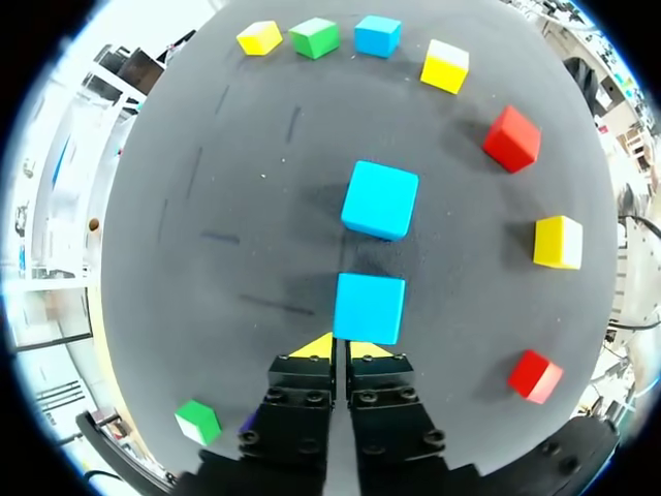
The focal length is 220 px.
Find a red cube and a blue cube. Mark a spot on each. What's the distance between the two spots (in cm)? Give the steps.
Red cube: pixel (512, 142), depth: about 8.7 cm
Blue cube: pixel (368, 300), depth: about 9.3 cm
Gap in the image plane: about 12.7 cm
Depth gap = 9.3 - 8.7 = 0.6 cm
Total distance = sqrt(gap in the image plane^2 + depth gap^2) = sqrt(12.7^2 + 0.6^2) = 12.7 cm
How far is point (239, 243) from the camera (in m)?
0.13
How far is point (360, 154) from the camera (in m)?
0.12
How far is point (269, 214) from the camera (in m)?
0.13
